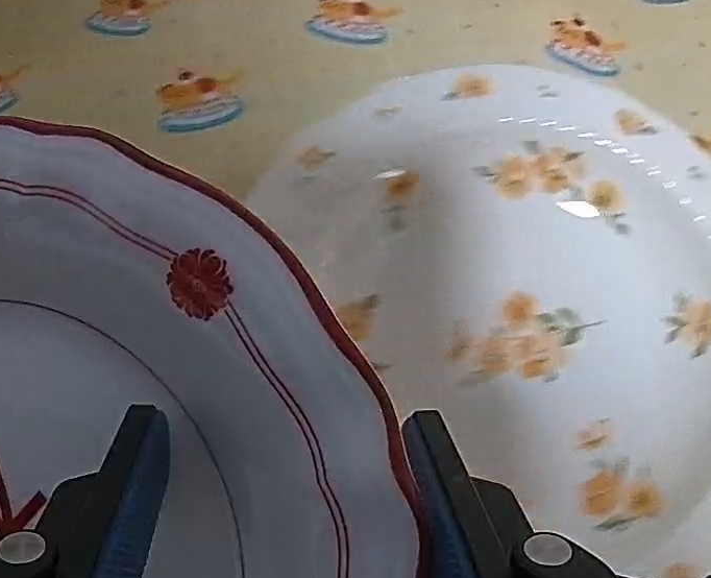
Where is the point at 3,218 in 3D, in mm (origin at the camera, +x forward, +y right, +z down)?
(112, -69, -14)

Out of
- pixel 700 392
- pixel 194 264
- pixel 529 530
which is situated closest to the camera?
pixel 529 530

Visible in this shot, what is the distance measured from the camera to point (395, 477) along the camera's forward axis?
96mm

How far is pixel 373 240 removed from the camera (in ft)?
0.726

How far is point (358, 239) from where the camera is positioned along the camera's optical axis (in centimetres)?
21.7

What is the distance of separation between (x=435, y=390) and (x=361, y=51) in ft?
0.517

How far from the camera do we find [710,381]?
0.202 m

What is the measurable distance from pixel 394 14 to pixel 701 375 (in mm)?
209

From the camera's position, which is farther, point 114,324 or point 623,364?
point 623,364

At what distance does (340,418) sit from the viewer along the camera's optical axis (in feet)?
0.328

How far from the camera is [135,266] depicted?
111mm

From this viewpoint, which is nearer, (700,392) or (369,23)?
(700,392)

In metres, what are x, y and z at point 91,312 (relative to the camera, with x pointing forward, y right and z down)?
(0.118, -0.051, 0.005)

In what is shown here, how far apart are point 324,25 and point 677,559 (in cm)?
26.4

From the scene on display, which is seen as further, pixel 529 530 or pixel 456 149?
pixel 456 149

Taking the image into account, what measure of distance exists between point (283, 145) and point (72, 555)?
212 millimetres

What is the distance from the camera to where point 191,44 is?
11.05 inches

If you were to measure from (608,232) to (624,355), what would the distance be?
0.148 ft

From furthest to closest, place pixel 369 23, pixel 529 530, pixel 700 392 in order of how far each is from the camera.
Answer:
pixel 369 23, pixel 700 392, pixel 529 530

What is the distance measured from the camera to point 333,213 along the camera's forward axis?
0.209 m

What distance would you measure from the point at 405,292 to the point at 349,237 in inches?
1.10

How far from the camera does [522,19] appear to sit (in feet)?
0.947

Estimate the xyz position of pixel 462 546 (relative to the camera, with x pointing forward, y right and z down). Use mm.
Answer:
(82, 15, 35)
